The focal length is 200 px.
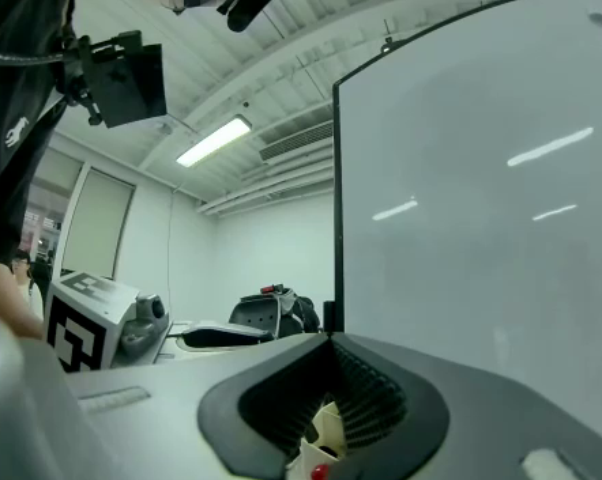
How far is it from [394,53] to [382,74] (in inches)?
2.76

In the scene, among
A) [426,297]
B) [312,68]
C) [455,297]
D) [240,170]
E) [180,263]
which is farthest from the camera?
[180,263]

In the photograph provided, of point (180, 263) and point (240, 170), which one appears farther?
point (180, 263)

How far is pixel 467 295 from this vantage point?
0.672 ft

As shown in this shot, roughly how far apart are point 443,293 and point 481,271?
0.189 feet

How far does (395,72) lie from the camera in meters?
0.337

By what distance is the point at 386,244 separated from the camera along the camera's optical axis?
306 mm

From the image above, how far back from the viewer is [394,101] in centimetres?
33.2

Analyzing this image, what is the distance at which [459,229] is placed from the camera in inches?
8.87

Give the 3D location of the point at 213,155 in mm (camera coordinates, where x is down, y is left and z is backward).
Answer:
(-1040, 1117, -2410)

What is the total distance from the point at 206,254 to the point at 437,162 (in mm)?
3895

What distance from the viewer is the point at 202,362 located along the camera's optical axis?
75 millimetres

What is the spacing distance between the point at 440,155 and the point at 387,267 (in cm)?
19.4

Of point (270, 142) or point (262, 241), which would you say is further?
point (262, 241)

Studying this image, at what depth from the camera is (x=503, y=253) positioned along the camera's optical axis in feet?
0.588

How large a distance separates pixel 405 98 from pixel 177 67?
201.6cm

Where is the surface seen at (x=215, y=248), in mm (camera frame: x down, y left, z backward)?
(152, 1556, -3690)

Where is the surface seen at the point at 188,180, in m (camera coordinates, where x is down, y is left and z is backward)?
(-0.924, 1.787, -3.036)

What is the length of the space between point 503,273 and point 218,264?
381.2 centimetres

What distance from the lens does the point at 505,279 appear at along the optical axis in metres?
0.172

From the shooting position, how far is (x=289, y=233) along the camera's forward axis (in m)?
2.840

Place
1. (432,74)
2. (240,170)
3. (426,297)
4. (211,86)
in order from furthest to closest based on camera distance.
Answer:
(240,170) → (211,86) → (432,74) → (426,297)

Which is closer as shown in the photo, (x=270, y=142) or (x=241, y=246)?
(x=270, y=142)
